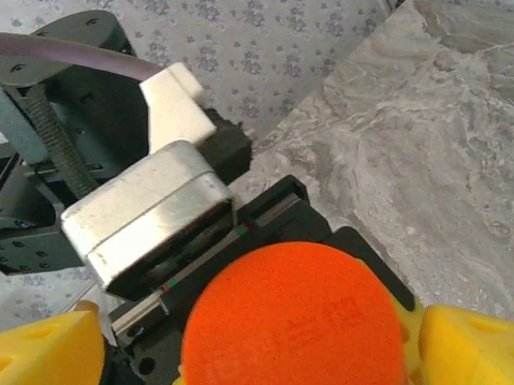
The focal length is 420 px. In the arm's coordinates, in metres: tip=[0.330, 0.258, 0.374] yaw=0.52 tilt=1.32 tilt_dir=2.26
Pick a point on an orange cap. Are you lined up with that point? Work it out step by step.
Orange cap: at (292, 336)
Going straight down, the gripper lands at: (261, 328)
Error right in the image ≈ 0.006 m
Error up in the image ≈ -0.003 m
Image right, in the arm's axes = (cos(yaw), sin(yaw)) = (cos(0.52), sin(0.52)) = (0.868, 0.497)
Image up, in the arm's axes = (-sin(yaw), cos(yaw)) = (-0.497, 0.868)
Move = error right · image right + error up · image up = 0.006 · (0.868, 0.497) + (-0.003) · (-0.497, 0.868) = (0.007, 0.000) m
New position = tip + move = (0.330, 0.258) + (0.007, 0.000) = (0.337, 0.258) m
Distance to move = √(0.007² + 0.000²) = 0.007 m
Lined up (within 0.02 m)? 0.007 < 0.02, so yes
